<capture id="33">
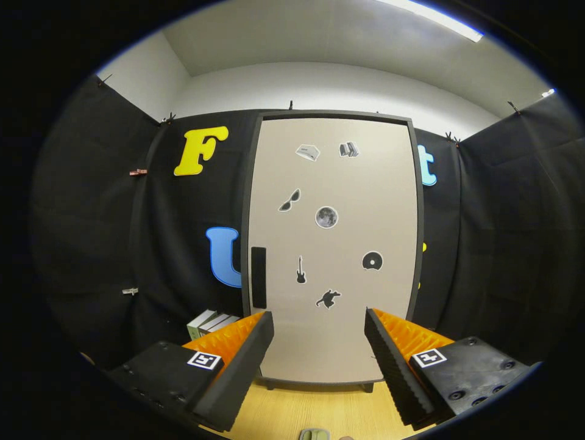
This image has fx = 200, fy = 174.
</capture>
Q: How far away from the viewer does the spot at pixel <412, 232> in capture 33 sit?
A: ~35.5 centimeters.
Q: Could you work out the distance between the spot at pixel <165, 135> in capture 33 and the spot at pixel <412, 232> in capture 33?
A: ~146.9 centimeters.
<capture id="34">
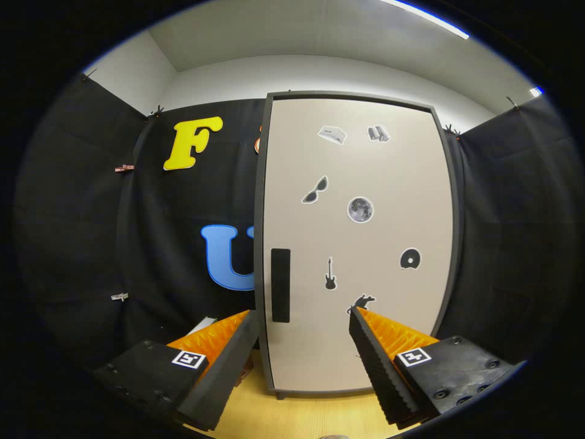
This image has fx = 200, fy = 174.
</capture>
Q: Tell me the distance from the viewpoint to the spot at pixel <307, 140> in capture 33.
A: ~41.8 centimeters.
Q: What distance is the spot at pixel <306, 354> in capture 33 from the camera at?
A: ~36.9 centimeters.
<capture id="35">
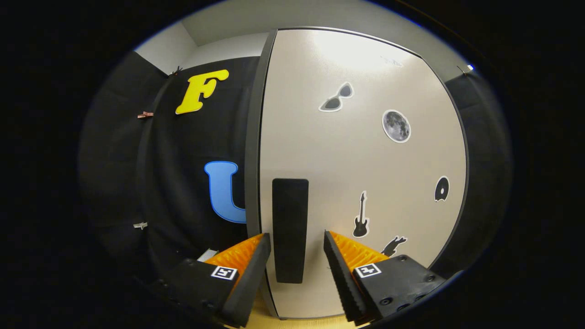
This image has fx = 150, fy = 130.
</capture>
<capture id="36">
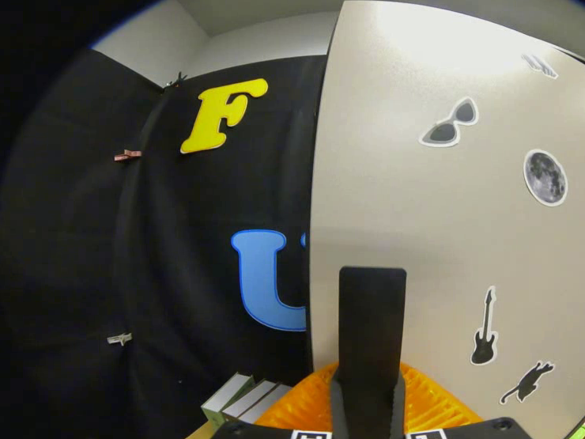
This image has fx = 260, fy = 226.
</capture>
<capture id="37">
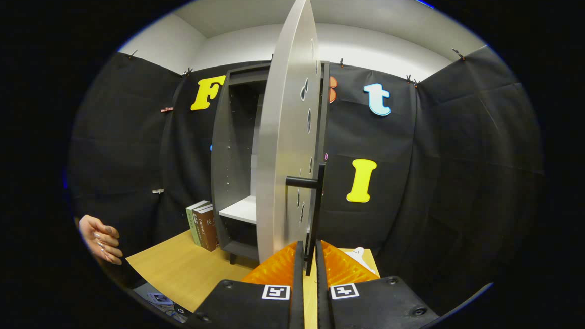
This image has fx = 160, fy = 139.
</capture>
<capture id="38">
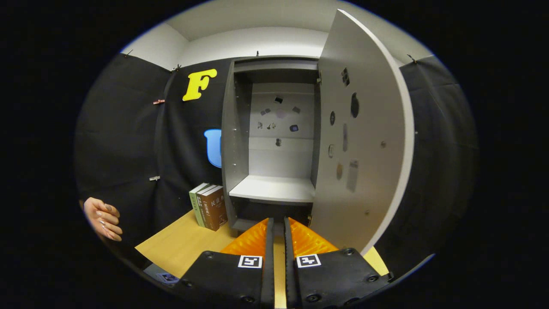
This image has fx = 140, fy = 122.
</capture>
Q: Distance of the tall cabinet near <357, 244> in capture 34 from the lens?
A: ~31.7 centimeters.
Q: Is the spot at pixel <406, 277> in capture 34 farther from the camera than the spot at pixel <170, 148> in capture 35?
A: No.
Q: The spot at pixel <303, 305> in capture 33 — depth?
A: ~38.3 centimeters.
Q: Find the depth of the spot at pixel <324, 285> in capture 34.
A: ~31.9 centimeters.
